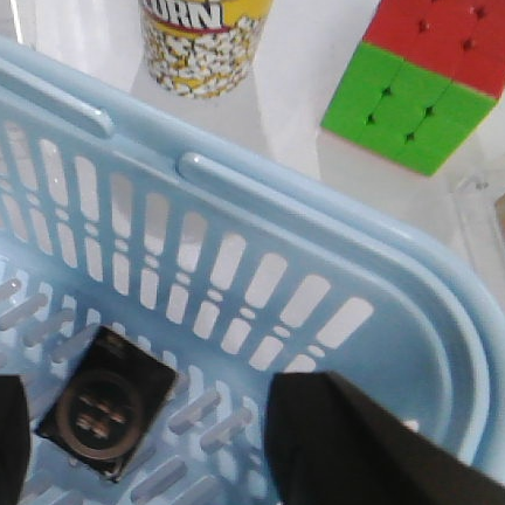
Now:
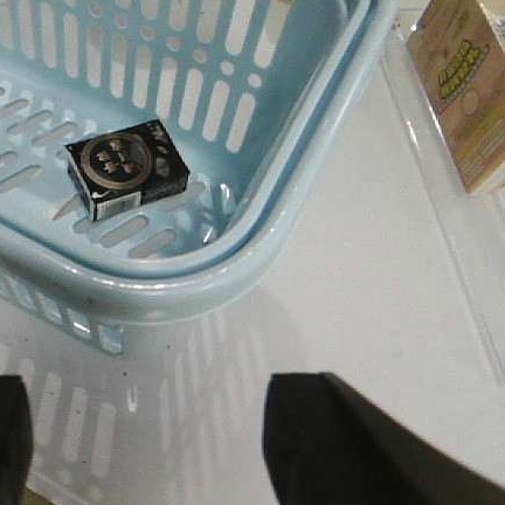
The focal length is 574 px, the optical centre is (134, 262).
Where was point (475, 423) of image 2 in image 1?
out of view
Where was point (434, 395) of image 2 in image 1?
out of view
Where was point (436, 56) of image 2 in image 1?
out of view
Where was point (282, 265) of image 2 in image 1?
out of view
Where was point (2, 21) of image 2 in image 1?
[15, 221]
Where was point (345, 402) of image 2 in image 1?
on the gripper
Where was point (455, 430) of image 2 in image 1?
out of view
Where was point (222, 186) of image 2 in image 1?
hidden
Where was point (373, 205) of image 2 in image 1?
hidden
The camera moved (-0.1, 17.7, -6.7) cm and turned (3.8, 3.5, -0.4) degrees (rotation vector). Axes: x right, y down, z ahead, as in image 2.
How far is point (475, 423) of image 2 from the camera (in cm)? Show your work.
Match in image 1: out of view, so can't triangulate
Estimated depth ≈ 36.0 cm
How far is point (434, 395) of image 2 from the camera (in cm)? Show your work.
Match in image 1: out of view, so can't triangulate
Estimated depth ≈ 36.7 cm
